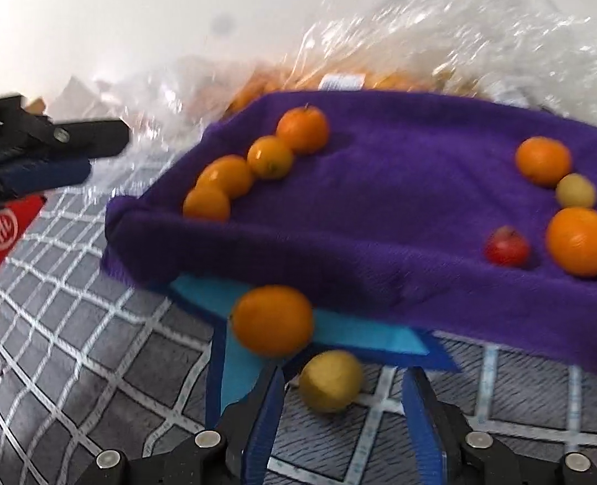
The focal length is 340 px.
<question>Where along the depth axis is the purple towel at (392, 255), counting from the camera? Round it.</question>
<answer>13 centimetres</answer>
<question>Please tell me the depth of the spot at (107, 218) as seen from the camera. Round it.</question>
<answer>21 centimetres</answer>
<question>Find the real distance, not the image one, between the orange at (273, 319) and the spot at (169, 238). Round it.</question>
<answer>9 centimetres</answer>
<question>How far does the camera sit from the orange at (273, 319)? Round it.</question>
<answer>14 centimetres</answer>
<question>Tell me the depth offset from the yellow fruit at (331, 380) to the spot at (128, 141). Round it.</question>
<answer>3 centimetres</answer>
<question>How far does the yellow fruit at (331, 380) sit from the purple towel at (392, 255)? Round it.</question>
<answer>5 centimetres</answer>
